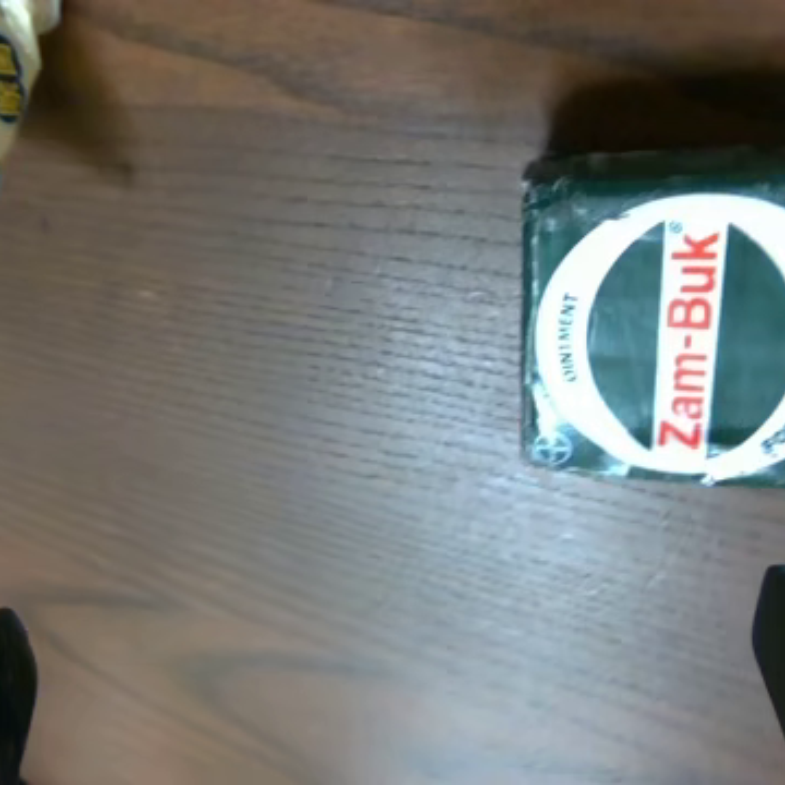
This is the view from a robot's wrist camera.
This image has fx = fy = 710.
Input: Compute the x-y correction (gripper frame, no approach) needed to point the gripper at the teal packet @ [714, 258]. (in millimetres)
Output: 59 millimetres right and 41 millimetres up
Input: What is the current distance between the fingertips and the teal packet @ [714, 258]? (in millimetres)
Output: About 86 millimetres
